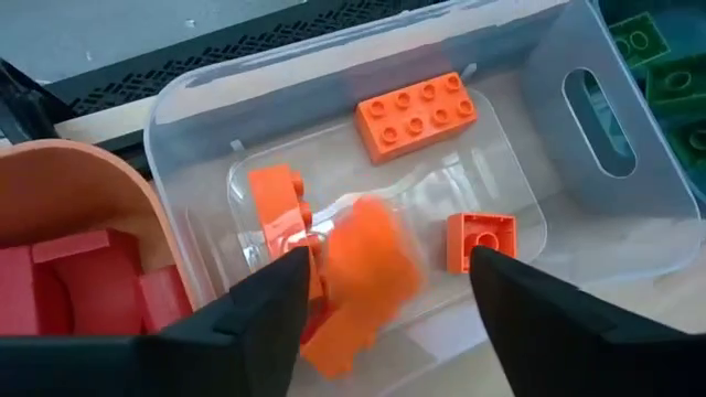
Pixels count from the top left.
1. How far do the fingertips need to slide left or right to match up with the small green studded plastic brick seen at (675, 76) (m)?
0.200m to the right
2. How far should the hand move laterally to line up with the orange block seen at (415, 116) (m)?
0.023m to the right
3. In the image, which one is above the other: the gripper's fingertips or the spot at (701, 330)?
the gripper's fingertips
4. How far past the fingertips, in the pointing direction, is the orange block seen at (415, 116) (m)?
about 0.109m
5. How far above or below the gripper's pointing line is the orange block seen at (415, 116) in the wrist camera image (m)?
0.032m up
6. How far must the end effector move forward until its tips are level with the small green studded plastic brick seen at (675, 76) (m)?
about 0.152m
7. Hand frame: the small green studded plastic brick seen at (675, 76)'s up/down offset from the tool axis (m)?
0.054m up
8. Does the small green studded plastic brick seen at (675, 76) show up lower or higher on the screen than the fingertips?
higher
